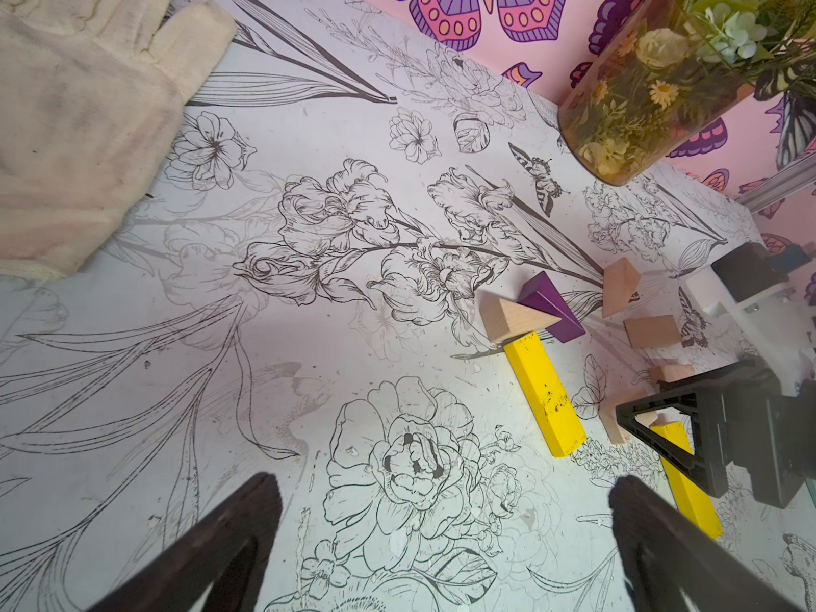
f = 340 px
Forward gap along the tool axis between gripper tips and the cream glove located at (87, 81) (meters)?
0.183 m.
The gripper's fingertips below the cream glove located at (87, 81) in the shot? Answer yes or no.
Yes.
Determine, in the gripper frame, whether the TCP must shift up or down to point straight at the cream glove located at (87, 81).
Up.
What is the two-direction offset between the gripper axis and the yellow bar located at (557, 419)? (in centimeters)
Right: 8.6 cm, down: 11.3 cm.
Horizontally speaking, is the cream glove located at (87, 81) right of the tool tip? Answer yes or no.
No.
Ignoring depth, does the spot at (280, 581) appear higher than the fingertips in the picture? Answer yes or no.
No.
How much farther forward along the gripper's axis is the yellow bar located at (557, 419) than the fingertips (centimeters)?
13.9 cm.
